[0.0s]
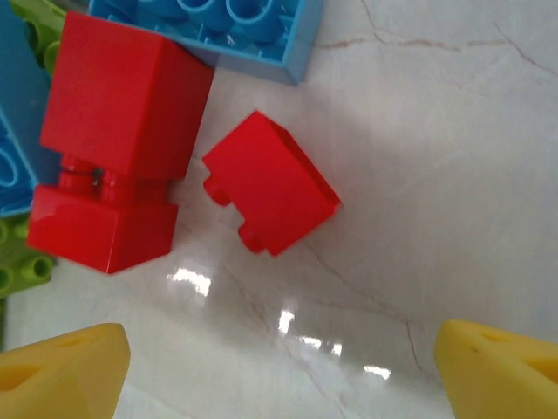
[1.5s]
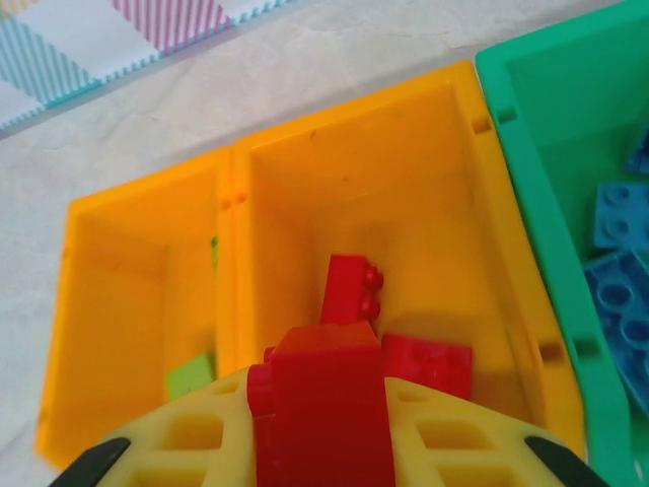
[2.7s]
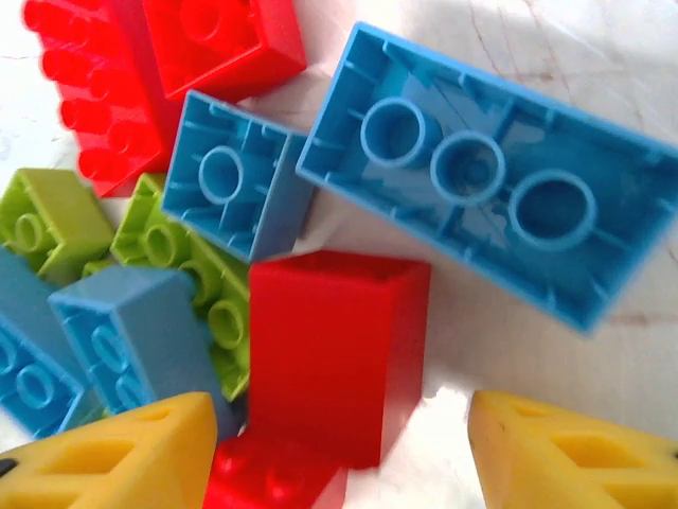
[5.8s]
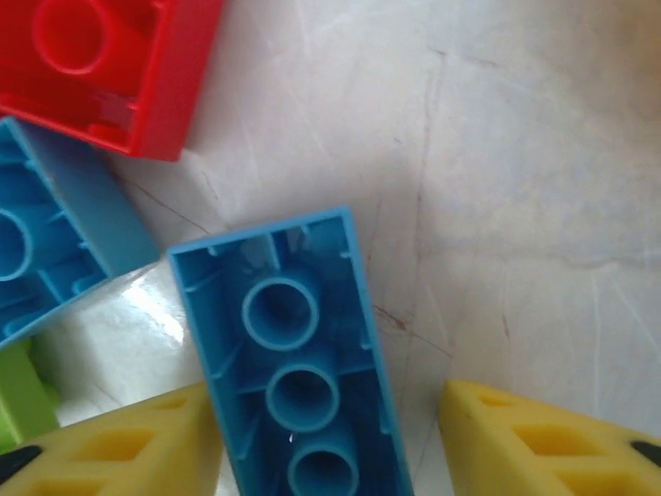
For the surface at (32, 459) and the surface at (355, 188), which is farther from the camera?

surface at (355, 188)

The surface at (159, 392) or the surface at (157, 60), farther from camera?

surface at (159, 392)

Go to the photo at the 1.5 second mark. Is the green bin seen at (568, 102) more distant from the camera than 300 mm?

No.

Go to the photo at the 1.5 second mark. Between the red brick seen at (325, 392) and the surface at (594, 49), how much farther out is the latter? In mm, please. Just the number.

99

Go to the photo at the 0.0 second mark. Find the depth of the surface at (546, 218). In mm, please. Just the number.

95

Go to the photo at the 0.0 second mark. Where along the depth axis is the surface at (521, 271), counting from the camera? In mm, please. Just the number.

98

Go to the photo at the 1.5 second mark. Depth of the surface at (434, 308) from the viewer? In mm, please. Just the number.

216

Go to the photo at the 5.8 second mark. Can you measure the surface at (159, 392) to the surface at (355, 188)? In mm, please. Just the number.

68

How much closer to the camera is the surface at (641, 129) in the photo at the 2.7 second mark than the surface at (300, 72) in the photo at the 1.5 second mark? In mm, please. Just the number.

229

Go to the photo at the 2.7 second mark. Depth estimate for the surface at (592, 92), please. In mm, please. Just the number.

83

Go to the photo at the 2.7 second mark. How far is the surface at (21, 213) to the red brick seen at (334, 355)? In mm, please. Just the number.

131

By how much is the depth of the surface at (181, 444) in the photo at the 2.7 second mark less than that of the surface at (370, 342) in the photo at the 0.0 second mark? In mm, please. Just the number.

35

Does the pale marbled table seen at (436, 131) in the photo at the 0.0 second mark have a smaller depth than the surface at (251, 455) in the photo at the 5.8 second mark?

No.

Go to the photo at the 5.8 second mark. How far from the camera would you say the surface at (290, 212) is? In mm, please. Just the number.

89

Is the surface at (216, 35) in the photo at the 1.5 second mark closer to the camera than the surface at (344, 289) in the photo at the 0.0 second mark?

No.

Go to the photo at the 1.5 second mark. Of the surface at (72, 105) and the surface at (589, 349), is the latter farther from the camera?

No.

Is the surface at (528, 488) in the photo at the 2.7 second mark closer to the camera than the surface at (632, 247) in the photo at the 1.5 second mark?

Yes.

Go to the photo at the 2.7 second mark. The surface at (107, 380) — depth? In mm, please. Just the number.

115

